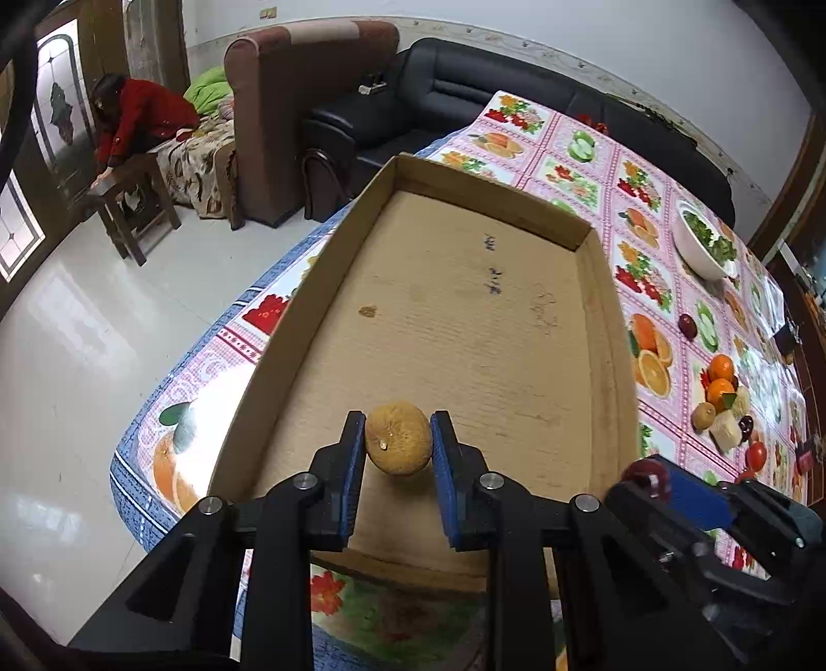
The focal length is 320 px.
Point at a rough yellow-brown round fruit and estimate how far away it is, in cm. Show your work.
Location: (398, 438)
Endpoints: (398, 401), (398, 476)
Apparent size = 476 - 401 = 75 px
Physical size ≈ 2.7 cm
Distance from the camera = focal length · physical size / apparent size = 320 · 2.7 / 75 = 11.5 cm
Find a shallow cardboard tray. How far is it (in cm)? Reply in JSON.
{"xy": [607, 309], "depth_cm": 21.3}
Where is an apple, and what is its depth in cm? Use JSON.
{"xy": [645, 474], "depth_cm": 9.4}
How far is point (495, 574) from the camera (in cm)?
5.1
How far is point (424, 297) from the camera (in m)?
0.219
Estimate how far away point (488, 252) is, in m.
0.255
